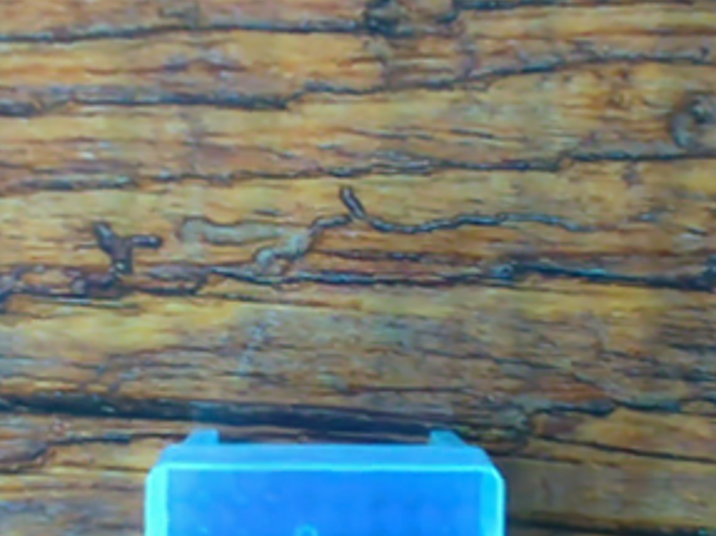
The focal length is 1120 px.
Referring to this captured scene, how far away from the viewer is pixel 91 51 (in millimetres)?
325

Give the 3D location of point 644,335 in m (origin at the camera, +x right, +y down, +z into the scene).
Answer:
(0.084, 0.020, 0.331)

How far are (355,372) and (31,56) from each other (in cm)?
13.0

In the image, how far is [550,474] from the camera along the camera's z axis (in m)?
0.33

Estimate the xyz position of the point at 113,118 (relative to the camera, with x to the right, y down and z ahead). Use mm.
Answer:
(-70, -43, 326)

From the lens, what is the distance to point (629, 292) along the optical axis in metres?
0.33

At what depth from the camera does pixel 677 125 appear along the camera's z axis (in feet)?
1.08

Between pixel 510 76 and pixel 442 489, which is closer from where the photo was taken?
pixel 442 489

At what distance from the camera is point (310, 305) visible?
328 mm

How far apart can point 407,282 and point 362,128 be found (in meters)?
0.05

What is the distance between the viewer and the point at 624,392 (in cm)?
33.1

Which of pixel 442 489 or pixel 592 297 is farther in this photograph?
pixel 592 297

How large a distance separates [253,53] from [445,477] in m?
0.14

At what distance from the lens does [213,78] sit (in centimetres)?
32.7

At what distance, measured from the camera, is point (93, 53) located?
326 millimetres

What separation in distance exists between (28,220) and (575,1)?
17.0 centimetres

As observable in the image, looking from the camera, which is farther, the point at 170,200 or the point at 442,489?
the point at 170,200

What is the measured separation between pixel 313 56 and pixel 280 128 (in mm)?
23

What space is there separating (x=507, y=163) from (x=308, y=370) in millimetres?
84

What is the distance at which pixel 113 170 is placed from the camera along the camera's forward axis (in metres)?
0.33

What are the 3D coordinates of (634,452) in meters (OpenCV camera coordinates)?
(0.082, 0.054, 0.332)
